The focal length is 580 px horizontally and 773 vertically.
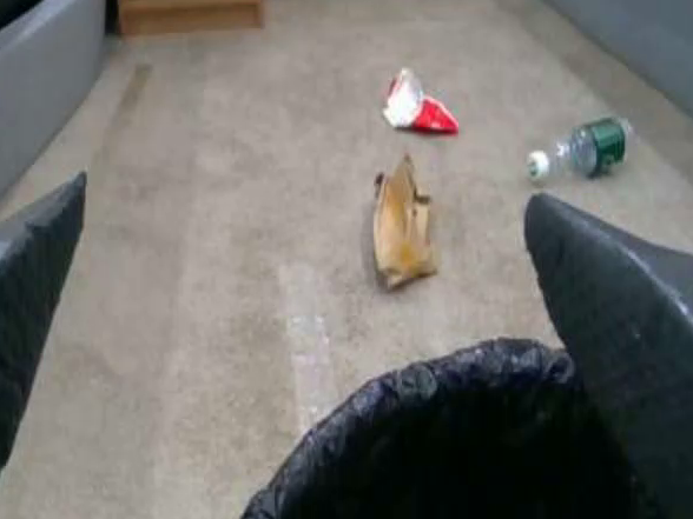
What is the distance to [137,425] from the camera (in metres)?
0.587

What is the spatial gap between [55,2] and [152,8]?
1.546 feet

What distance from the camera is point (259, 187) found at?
0.939 meters

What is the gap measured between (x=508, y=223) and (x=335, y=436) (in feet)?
2.312

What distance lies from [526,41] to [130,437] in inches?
47.75

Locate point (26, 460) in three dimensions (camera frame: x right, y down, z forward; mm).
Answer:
(-321, 154, 546)

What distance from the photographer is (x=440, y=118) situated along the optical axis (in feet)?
3.567

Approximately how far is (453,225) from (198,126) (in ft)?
1.728

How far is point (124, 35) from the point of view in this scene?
4.919 feet

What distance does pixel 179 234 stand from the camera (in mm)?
838

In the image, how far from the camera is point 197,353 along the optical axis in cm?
66.7

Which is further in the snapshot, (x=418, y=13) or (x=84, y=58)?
(x=418, y=13)

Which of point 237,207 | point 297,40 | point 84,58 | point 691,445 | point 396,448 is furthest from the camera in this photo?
point 297,40

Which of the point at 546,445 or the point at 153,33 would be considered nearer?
the point at 546,445

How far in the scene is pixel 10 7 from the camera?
92.4cm

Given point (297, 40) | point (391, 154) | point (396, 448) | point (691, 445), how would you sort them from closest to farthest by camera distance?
point (691, 445) → point (396, 448) → point (391, 154) → point (297, 40)

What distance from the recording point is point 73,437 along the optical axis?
570mm

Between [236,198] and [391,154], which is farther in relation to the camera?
[391,154]

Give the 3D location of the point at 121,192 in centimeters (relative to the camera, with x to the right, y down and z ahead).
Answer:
(-37.4, -8.3, 91.4)

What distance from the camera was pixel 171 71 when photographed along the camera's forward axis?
1314 mm

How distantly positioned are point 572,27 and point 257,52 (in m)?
0.793

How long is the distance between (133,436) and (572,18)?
4.535 ft

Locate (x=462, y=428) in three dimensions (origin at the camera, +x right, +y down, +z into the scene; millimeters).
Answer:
(48, 54, 258)
